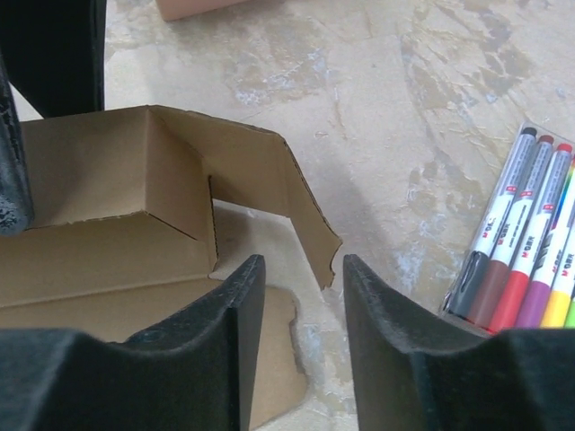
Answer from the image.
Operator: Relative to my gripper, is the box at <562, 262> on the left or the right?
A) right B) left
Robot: A
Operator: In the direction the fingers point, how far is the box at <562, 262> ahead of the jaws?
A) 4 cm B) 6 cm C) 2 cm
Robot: A
